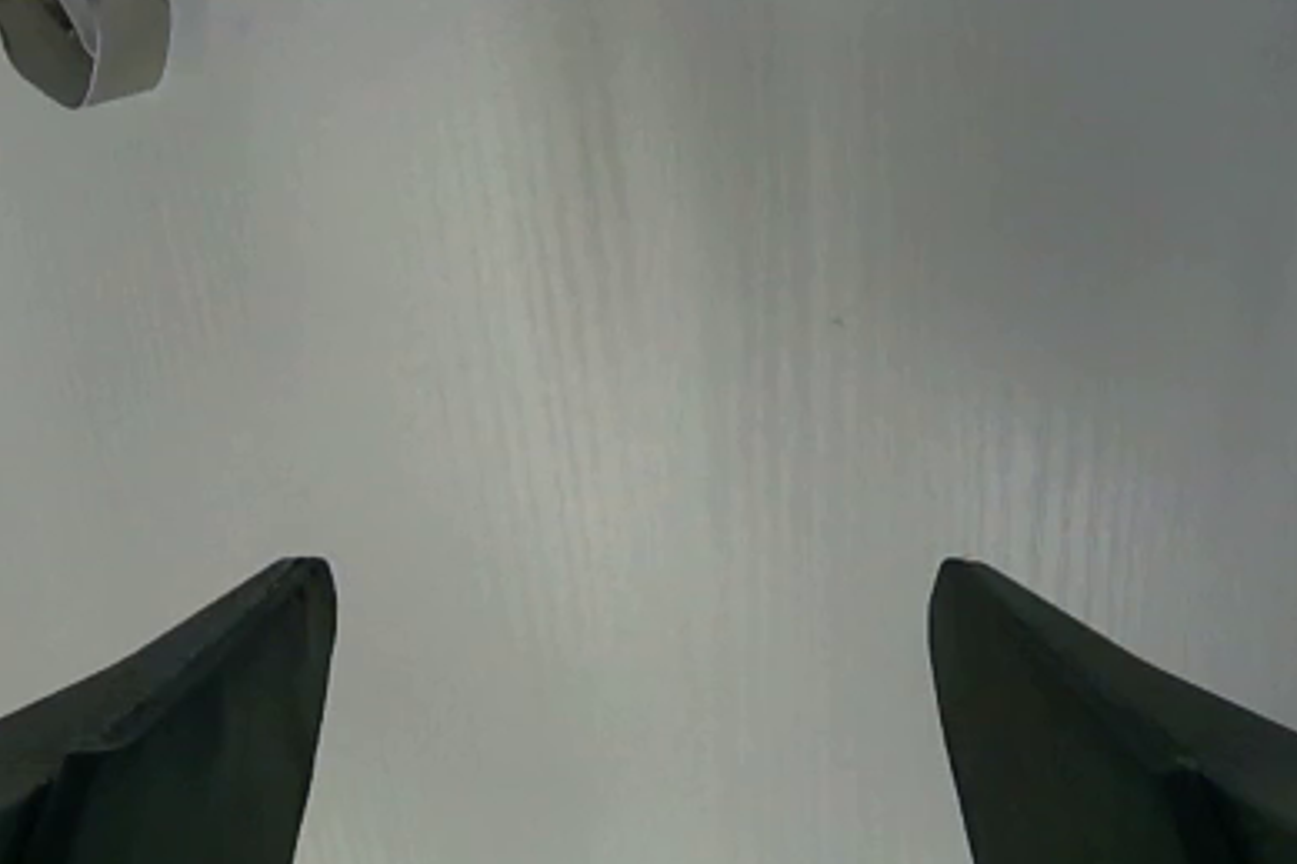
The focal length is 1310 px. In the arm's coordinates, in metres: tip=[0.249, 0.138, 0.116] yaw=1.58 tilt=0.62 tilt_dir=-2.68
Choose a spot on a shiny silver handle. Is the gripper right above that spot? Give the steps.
Shiny silver handle: at (108, 55)
Going straight down, the gripper lands at: (801, 354)
Gap right in the picture ≈ -0.131 m
Gap up in the picture ≈ 0.054 m
Picture right, in the arm's axes = (cos(yaw), sin(yaw)) = (cos(1.58), sin(1.58)) = (-0.009, 1.000)
Picture up, in the arm's axes = (-sin(yaw), cos(yaw)) = (-1.000, -0.009)
Move = gap right * picture right + gap up * picture up = -0.131 * (-0.009, 1.000) + 0.054 * (-1.000, -0.009) = (-0.053, -0.131) m
Target = tip + move = (0.249, 0.138) + (-0.053, -0.131) = (0.196, 0.007) m
Length of the move = sqrt((-0.053)^2 + (-0.131)^2) = 0.141 m
Lined up (within 0.02 m)? 0.141 >= 0.02, so no
